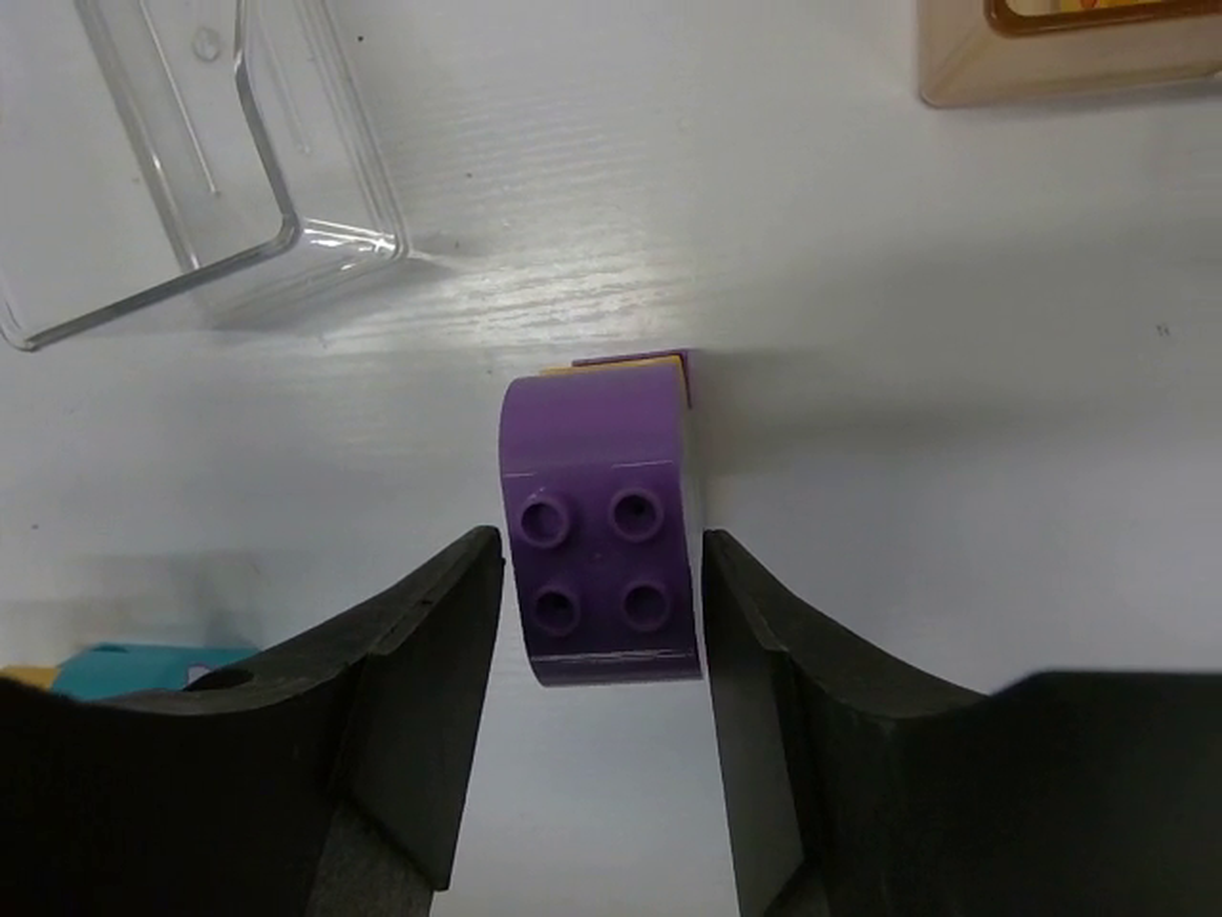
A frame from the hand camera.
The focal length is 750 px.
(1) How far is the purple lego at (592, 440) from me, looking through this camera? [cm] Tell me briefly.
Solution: Looking through the camera, the purple lego at (592, 440) is about 12.9 cm away.
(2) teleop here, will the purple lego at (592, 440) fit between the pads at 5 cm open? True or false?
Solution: true
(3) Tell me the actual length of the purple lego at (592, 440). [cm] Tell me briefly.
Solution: A ruler laid along the purple lego at (592, 440) would read about 5.7 cm.
